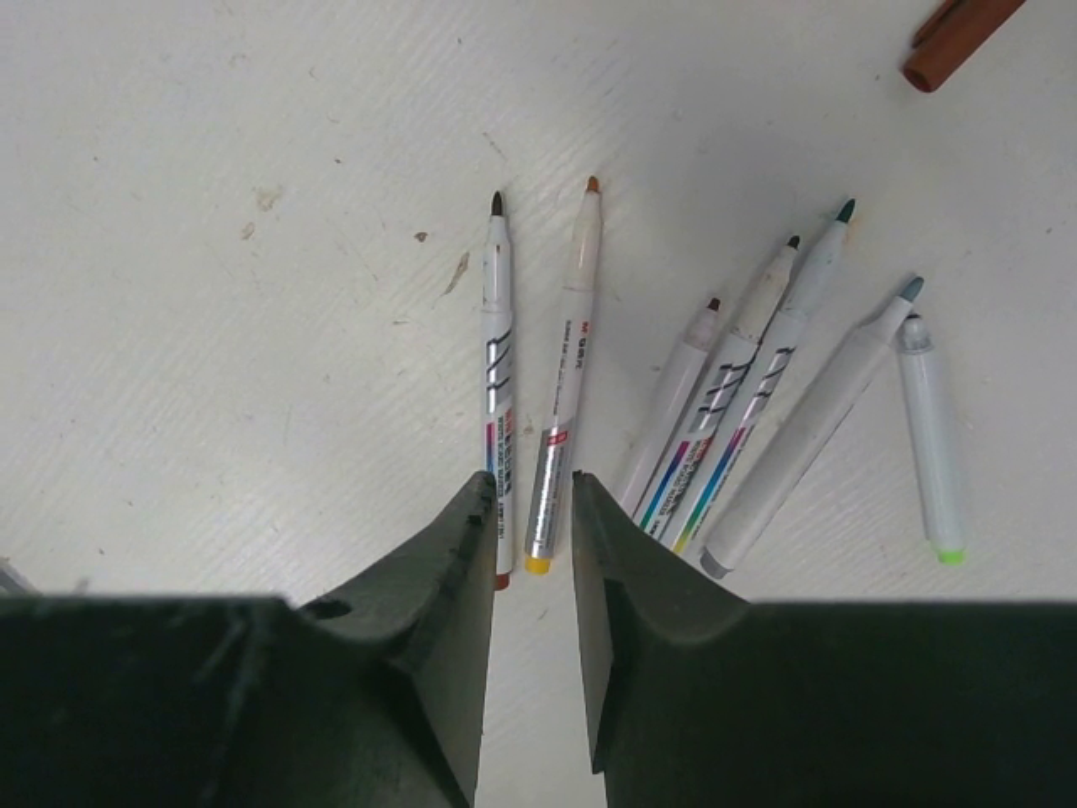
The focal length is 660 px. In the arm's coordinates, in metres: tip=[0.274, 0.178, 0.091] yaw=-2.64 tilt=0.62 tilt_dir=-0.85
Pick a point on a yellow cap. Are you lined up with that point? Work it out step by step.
Yellow cap: pixel (535, 564)
Where the gripper would land if it went straight down: (567, 406)
Offset right in the image ≈ -0.011 m
Offset up in the image ≈ -0.059 m
Image right, in the arm's axes = (cos(yaw), sin(yaw)) = (cos(-2.64), sin(-2.64)) = (-0.877, -0.481)
Image up, in the arm's axes = (-sin(yaw), cos(yaw)) = (0.481, -0.877)
Move = offset right · image right + offset up · image up = -0.011 · (-0.877, -0.481) + (-0.059) · (0.481, -0.877) = (-0.019, 0.057) m
New position = tip + move = (0.274, 0.178) + (-0.019, 0.057) = (0.255, 0.235) m
Distance to move = √((-0.019)² + 0.057²) = 0.060 m
Lined up (within 0.02 m)? 0.060 ≥ 0.02, so no
